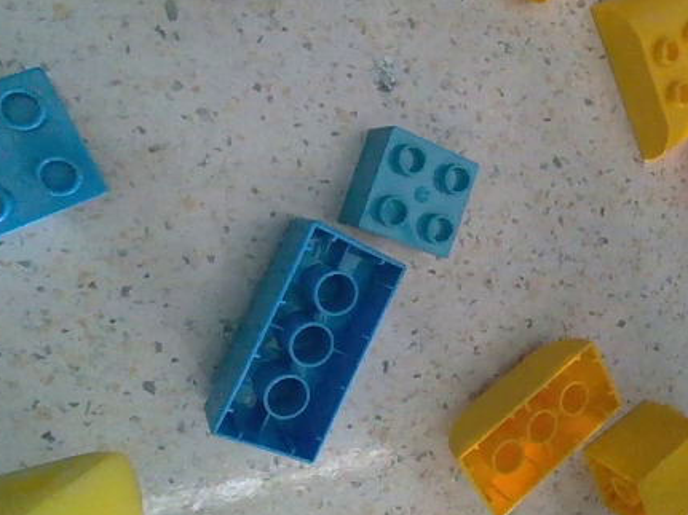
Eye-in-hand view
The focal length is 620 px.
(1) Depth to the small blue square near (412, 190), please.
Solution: 187 millimeters
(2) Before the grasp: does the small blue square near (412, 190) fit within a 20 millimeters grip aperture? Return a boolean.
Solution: False
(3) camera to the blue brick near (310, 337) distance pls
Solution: 182 millimeters
